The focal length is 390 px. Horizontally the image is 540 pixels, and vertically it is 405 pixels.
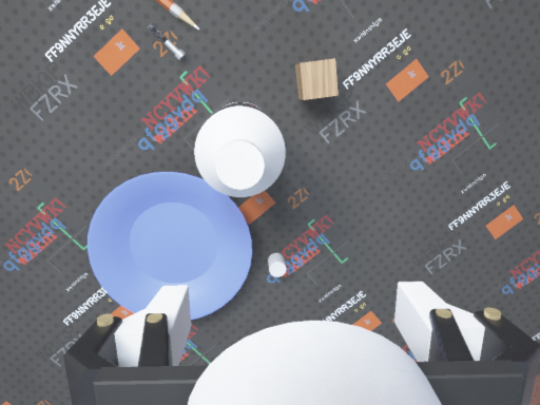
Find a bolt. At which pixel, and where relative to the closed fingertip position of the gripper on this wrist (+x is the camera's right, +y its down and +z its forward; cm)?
[159,35], offset (-10.8, -18.9, 20.4)

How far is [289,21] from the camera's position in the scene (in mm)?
361

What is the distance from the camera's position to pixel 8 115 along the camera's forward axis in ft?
1.21

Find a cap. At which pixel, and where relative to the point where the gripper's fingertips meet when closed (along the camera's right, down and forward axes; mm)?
(276, 265), offset (-2, 27, 259)

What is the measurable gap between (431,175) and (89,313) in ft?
1.32

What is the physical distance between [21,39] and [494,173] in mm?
483

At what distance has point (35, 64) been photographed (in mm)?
357

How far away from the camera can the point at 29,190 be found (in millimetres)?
389

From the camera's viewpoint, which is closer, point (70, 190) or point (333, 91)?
point (333, 91)

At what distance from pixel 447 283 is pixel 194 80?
35.7cm

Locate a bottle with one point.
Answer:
(239, 154)

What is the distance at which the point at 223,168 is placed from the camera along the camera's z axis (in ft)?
0.79

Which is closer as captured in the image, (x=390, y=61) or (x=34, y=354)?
(x=390, y=61)

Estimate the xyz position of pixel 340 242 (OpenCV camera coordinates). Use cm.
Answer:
(7.7, 4.3, 42.8)

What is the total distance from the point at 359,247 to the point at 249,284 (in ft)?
0.42

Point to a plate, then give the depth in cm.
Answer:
(169, 242), 41.0 cm

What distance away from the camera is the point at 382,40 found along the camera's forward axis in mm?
372

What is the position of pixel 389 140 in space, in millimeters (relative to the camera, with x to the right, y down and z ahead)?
(123, -63, 399)

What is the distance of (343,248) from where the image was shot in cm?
43.0

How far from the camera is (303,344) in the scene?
3.01 inches

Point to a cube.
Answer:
(316, 79)
